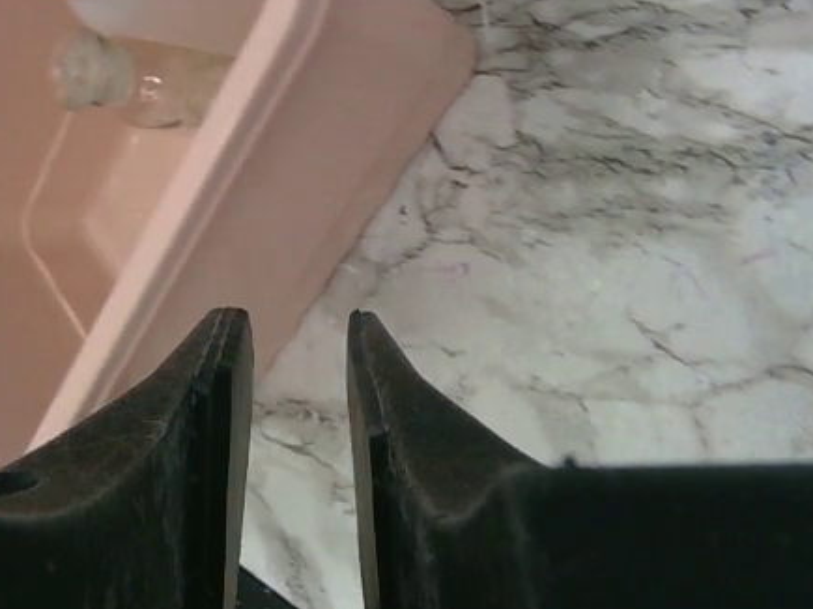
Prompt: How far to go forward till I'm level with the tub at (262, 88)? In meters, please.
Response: 0.087

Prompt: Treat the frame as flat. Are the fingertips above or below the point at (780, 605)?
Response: above

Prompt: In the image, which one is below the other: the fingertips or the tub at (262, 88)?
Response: the fingertips

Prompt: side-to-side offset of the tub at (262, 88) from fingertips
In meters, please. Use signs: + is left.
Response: 0.012

